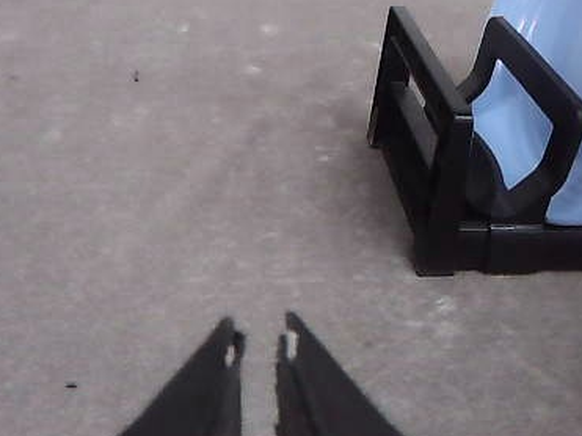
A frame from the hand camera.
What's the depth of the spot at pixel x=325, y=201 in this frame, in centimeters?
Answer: 36 centimeters
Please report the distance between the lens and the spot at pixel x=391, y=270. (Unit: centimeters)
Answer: 32 centimeters
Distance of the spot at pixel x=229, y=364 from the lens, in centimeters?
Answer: 11 centimeters
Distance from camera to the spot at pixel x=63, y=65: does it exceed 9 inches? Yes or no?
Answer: yes
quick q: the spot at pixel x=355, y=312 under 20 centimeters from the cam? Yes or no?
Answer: no
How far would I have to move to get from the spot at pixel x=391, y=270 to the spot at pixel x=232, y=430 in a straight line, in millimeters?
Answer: 225 millimeters
